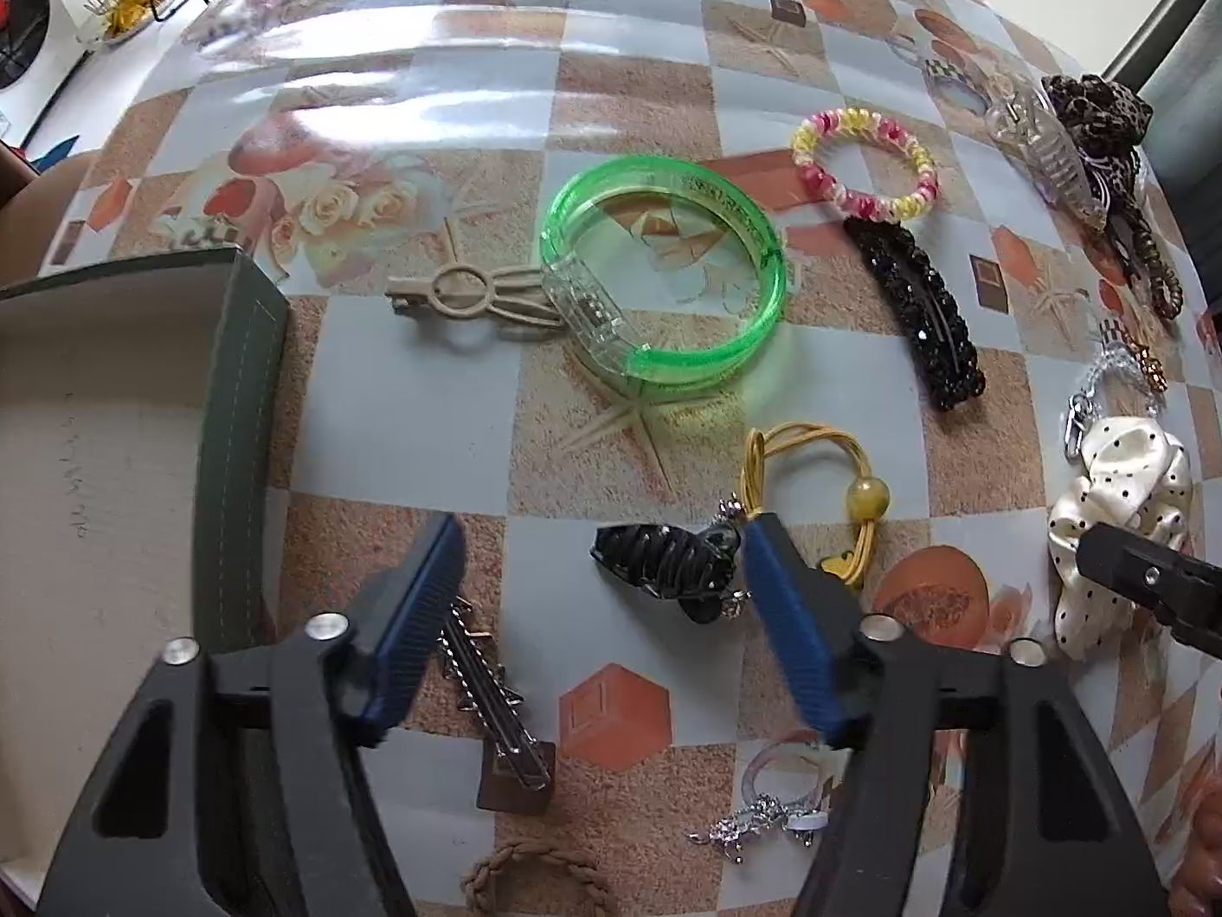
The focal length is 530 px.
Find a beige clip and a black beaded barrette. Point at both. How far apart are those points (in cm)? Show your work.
Beige clip: at (501, 289), depth ≈ 15.8 cm
Black beaded barrette: at (924, 309), depth ≈ 16.0 cm
Difference in the image plane ≈ 14.3 cm
Depth difference = 16.0 - 15.8 = 0.2 cm
Total distance = √(difference in the image plane² + depth difference²) = √(14.3² + 0.2²) = 14.3 cm
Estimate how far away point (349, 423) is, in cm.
14.3
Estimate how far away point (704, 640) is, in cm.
13.1
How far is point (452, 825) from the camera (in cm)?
10.7
